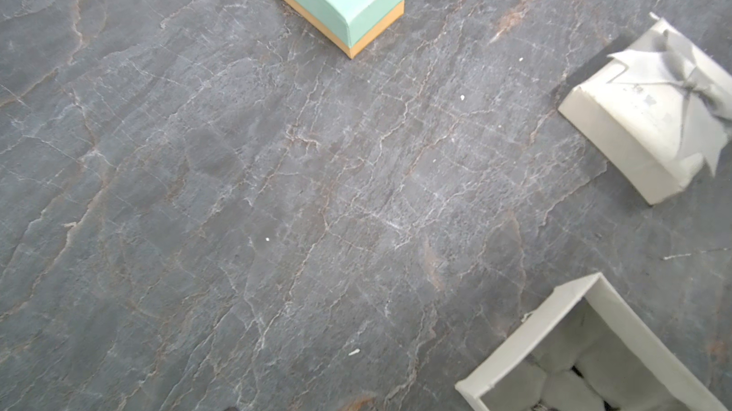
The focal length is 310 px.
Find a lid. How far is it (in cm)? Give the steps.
Location: (658, 108)
Opposite edges: (613, 54), (718, 161)
Span in the image = sqrt((718 - 613)**2 + (161 - 54)**2) = 150 px
Actual span ~ 7.4 cm
Distance from the camera = focal length * actual span / span in the image = 310 * 7.4 / 150 = 15.3 cm
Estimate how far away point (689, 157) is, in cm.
15.4
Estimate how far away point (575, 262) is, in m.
0.161
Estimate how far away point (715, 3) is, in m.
0.205
